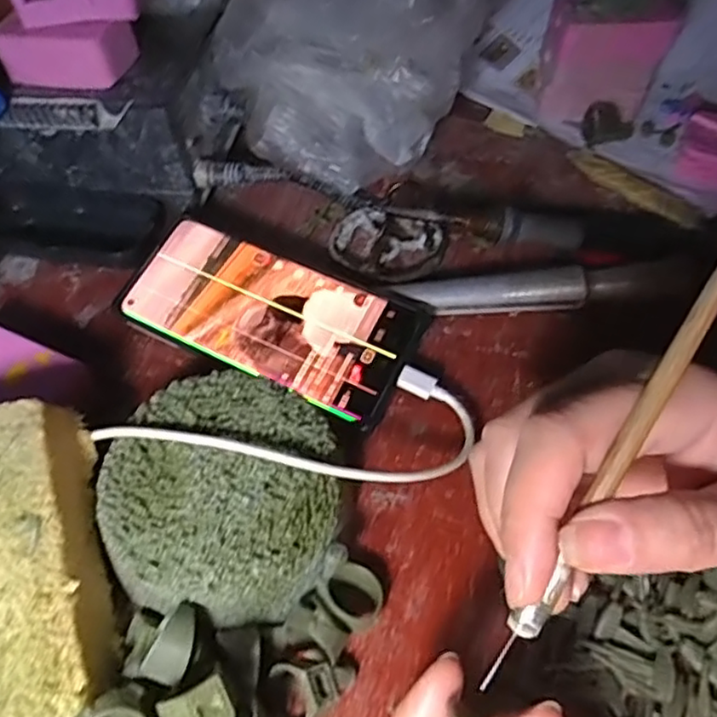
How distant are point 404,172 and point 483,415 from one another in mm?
189

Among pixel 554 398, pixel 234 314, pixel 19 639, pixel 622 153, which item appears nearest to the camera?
pixel 554 398

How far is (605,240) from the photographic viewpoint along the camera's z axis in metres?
0.404

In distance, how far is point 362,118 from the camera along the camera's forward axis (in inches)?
16.65

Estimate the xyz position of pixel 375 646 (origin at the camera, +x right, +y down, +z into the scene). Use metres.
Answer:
(0.007, 0.118, 0.279)

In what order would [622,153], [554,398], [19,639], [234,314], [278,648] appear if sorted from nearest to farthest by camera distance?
[554,398], [19,639], [278,648], [234,314], [622,153]

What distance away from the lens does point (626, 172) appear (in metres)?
0.448

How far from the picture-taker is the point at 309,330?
34.9cm

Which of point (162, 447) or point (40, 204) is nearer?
point (162, 447)

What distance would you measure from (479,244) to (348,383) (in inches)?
5.47

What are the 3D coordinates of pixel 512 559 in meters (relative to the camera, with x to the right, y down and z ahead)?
(0.042, 0.055, 0.188)

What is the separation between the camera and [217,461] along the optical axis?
0.904 ft

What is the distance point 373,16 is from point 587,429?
27.2cm

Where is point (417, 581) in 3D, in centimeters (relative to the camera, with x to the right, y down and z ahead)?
(2.5, 9.6, 29.3)

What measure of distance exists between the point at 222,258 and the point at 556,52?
0.896ft

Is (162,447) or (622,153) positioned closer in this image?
(162,447)

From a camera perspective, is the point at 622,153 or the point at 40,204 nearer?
the point at 40,204

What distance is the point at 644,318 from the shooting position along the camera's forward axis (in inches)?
14.61

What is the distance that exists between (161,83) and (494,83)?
0.278 metres

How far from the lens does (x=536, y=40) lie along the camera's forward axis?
52.5cm

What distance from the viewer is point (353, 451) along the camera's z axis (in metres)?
0.330

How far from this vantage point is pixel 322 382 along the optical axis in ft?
1.106

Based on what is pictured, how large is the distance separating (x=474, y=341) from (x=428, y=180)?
13.4cm
